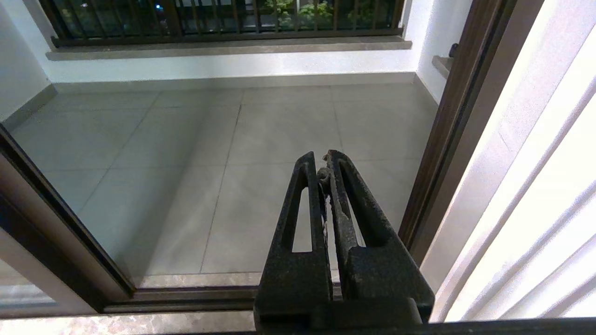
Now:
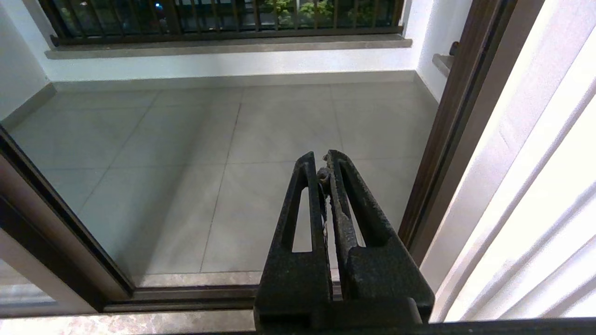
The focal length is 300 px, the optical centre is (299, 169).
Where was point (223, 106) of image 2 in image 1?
[223, 107]
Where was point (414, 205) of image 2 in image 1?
[414, 206]
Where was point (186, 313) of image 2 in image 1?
[186, 314]
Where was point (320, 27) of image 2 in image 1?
[320, 29]
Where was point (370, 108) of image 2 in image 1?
[370, 109]
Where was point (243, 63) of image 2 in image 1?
[243, 64]
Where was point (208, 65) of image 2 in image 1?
[208, 66]
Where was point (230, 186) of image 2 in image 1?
[230, 187]
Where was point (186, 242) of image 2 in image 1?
[186, 242]
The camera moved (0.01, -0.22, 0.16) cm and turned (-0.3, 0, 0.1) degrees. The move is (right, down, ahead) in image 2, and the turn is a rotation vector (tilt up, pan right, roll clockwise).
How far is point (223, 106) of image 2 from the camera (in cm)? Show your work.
Same point in image 1: (223, 107)
Lens distortion: small
Corrected for the turn = (223, 107) rotated by (0.3, 0, -0.1) degrees = (223, 105)
Disparity in y = 105 - 106 = -1 px, too small to triangulate
Depth by eye ≈ 166.7 cm
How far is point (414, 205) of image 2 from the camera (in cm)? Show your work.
Same point in image 1: (414, 206)
Lens distortion: small
Corrected for the turn = (414, 206) rotated by (0.3, 0, -0.1) degrees = (414, 204)
Disparity in y = 204 - 205 = -1 px, too small to triangulate
Depth by eye ≈ 71.0 cm
